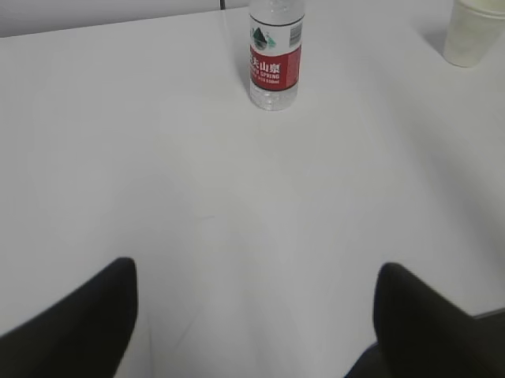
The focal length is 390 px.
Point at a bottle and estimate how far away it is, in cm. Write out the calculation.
Location: (276, 19)
Edge pixels: (251, 55), (301, 55)
Size in pixels = 301 - 251 = 50 px
Physical size ≈ 5.6 cm
Depth = focal length × physical size / size in pixels = 390 × 5.6 / 50 = 43.7 cm
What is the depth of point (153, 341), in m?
0.315
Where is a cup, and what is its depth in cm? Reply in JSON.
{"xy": [477, 20], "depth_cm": 48.3}
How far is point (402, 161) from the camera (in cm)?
43.3
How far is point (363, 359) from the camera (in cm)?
30.2
